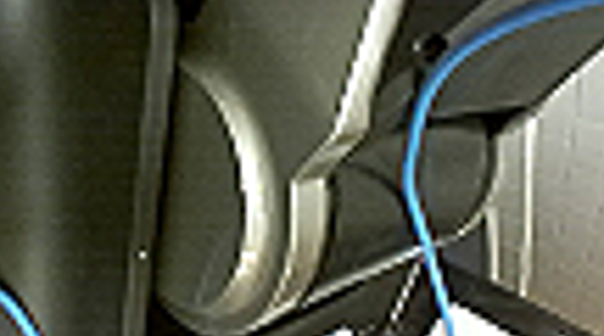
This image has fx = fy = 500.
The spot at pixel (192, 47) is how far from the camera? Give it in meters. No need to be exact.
Approximately 0.19 m.

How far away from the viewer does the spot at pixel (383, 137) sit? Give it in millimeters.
Roughly 190 mm.

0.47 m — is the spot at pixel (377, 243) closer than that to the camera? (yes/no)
Yes.

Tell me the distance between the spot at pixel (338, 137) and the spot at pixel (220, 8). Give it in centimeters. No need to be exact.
7 cm or so.

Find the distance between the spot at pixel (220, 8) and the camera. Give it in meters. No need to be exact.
Estimated at 0.18 m.

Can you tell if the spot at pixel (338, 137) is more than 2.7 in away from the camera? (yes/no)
Yes.

